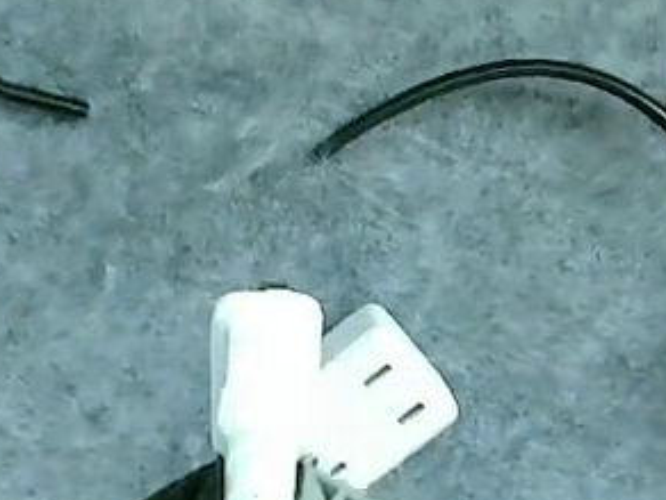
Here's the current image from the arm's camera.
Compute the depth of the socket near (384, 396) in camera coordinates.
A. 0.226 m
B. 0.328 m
A
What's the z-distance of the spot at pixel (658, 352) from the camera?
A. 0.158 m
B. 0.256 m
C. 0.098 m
B
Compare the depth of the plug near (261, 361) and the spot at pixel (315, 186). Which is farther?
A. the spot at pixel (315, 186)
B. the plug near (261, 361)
A
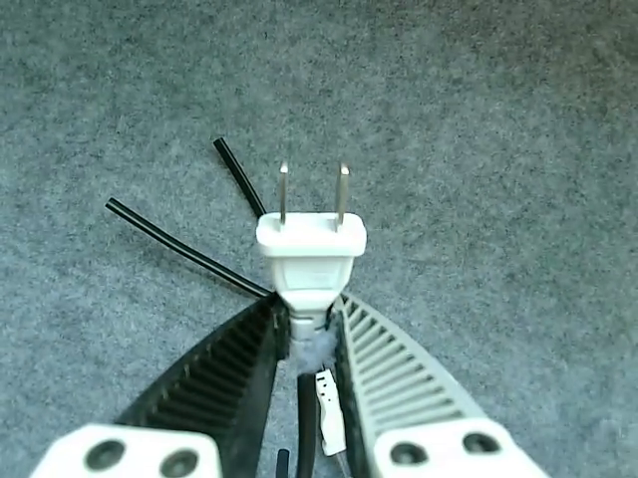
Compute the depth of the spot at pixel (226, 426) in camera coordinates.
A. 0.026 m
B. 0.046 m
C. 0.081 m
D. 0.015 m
C
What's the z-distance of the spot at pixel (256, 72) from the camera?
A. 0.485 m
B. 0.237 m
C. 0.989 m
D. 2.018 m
B
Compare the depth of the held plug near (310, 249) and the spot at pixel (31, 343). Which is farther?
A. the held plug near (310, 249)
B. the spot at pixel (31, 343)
B
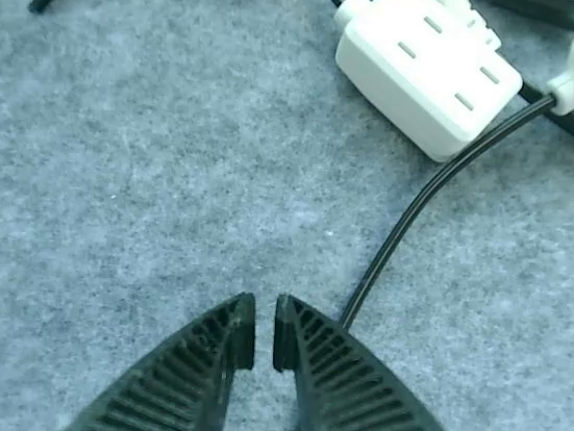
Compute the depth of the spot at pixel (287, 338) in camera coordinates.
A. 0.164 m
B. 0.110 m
B
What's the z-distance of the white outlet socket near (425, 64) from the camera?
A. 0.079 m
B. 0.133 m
B
